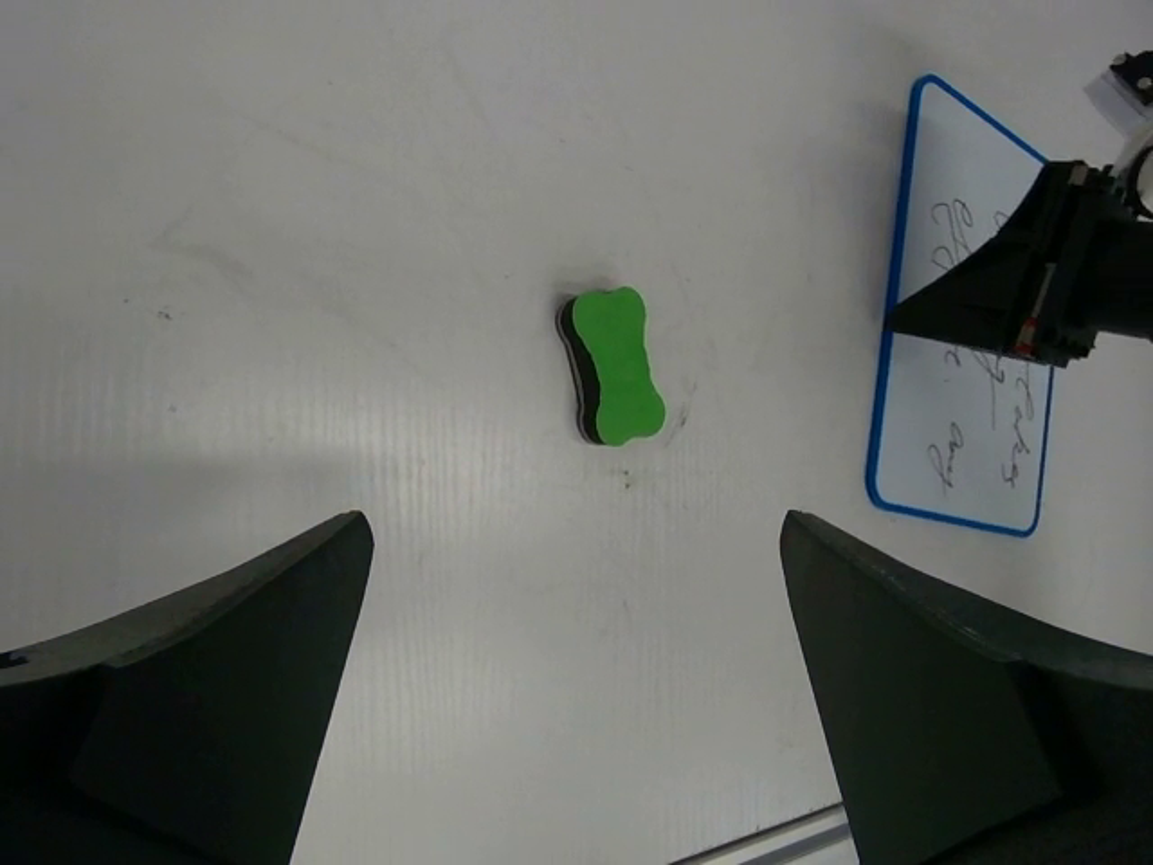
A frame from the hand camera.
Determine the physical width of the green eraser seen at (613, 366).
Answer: 3.6 cm
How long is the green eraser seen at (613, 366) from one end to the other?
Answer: 7.0 cm
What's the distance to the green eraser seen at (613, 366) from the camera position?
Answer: 32.4 cm
